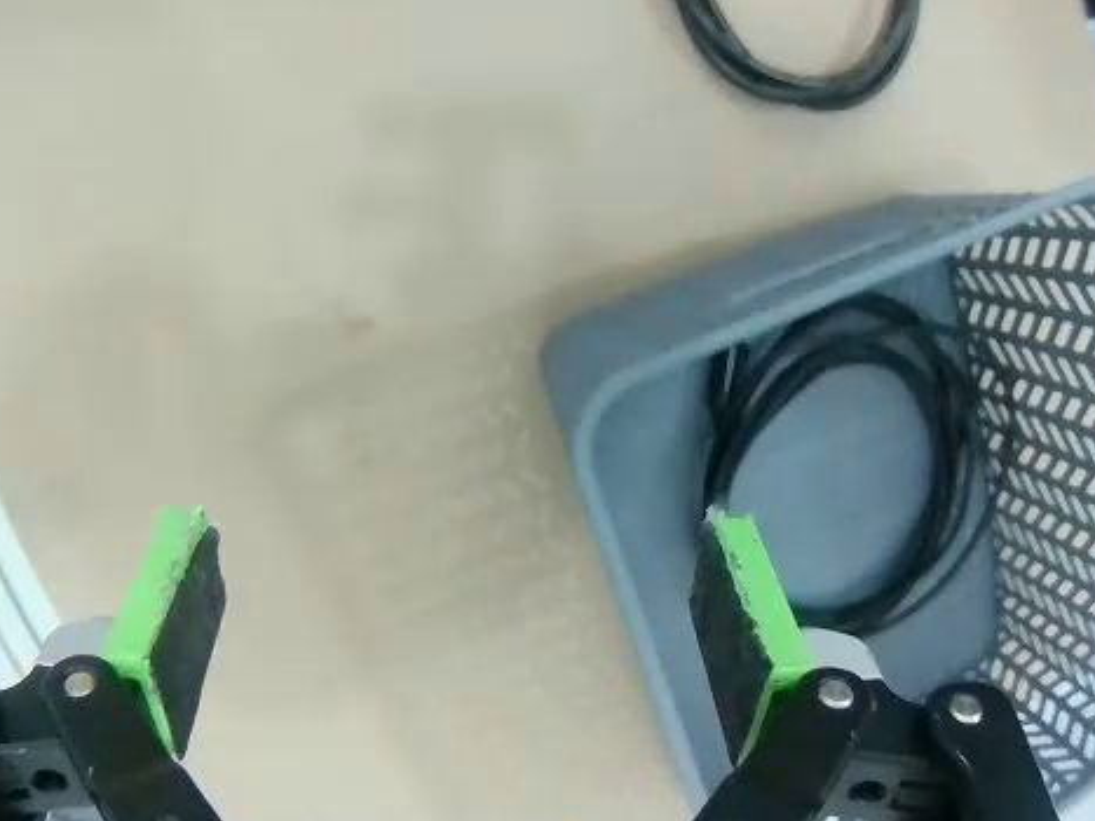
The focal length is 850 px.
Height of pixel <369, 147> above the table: 0.0 centimeters
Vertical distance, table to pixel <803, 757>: 27.9 centimeters
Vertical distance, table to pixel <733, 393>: 1.7 centimeters
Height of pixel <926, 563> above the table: 1.5 centimeters
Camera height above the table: 34.8 centimeters
